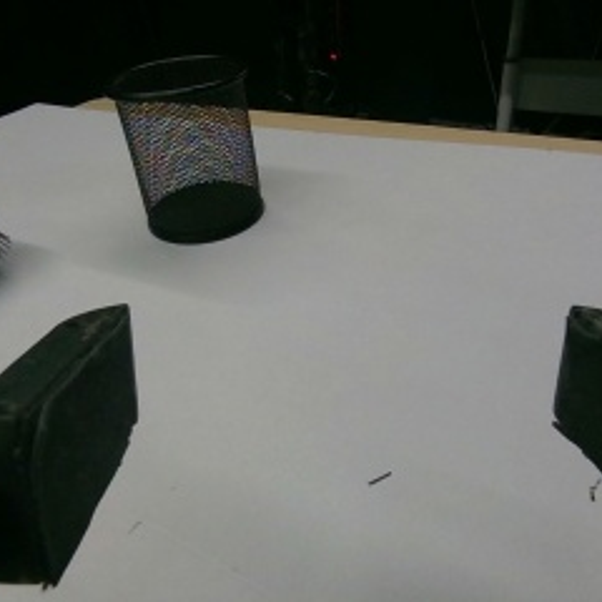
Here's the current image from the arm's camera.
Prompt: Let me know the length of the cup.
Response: Around 12.5cm.

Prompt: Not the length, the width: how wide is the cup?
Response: Around 7.4cm.

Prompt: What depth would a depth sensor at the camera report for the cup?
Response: Around 30.1cm.

